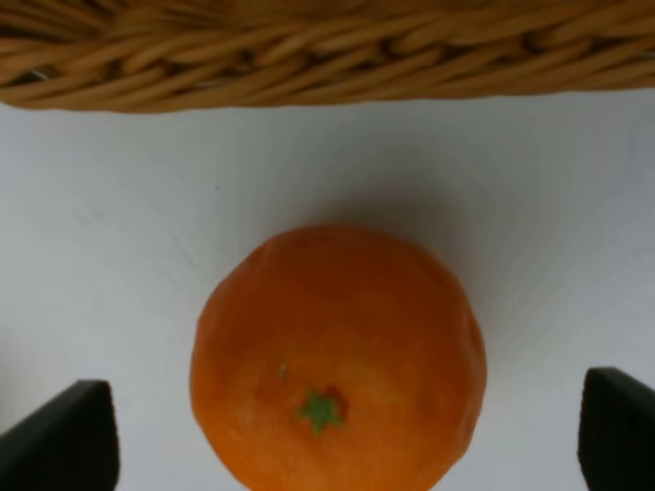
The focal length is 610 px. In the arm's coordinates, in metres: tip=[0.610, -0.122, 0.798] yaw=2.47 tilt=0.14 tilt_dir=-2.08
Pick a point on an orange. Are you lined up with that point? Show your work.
Orange: pixel (337, 359)
Spot straight below the gripper: (348, 370)
Error right in the image: about -0.003 m
Error up in the image: about 0.002 m
Image right, in the arm's axes = (cos(yaw), sin(yaw)) = (cos(2.47), sin(2.47)) = (-0.783, 0.622)
Image up, in the arm's axes = (-sin(yaw), cos(yaw)) = (-0.622, -0.783)
Move = error right * image right + error up * image up = -0.003 * (-0.783, 0.622) + 0.002 * (-0.622, -0.783) = (0.001, -0.003) m
Goal = tip + move = (0.610, -0.122) + (0.001, -0.003) = (0.611, -0.125) m
Distance to move = sqrt(0.001^2 + (-0.003)^2) = 0.003 m
Lined up (within 0.02 m)? 0.003 < 0.02, so yes
